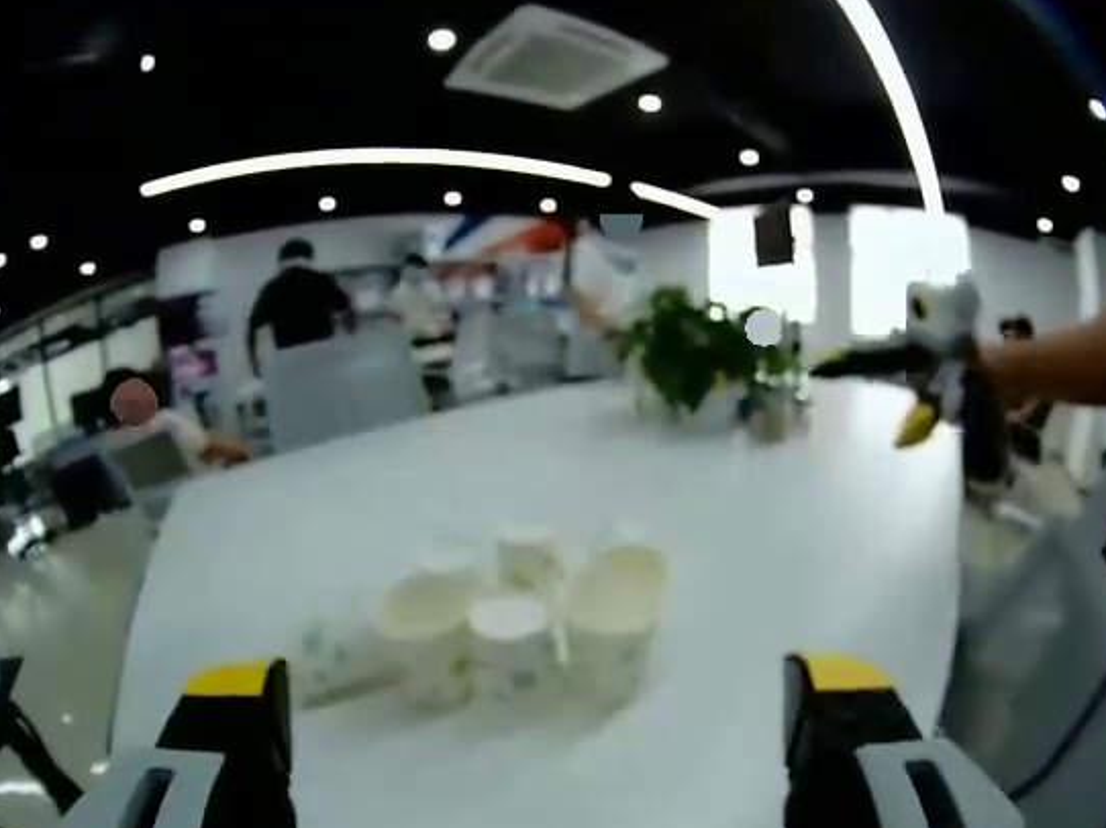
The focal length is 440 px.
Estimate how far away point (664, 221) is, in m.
5.456
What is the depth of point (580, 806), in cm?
20.4
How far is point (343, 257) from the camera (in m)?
4.124
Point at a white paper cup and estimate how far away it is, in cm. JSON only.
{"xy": [515, 663], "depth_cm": 25.6}
